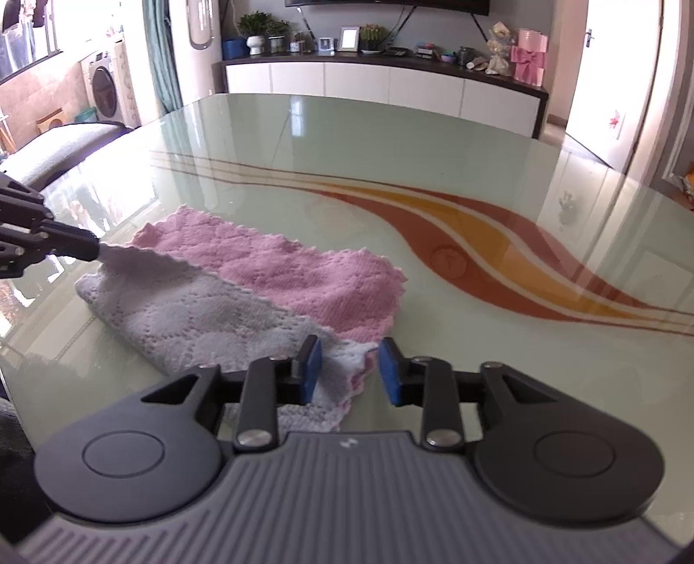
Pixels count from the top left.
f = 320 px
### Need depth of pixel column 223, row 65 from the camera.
Approx. 1.796 m.

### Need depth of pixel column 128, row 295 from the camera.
Approx. 0.191 m.

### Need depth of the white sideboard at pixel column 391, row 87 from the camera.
Approx. 1.490 m.

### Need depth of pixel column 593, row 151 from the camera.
Approx. 1.861 m.

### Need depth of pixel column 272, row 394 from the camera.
Approx. 0.075 m.

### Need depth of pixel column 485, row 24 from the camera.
Approx. 1.259 m.

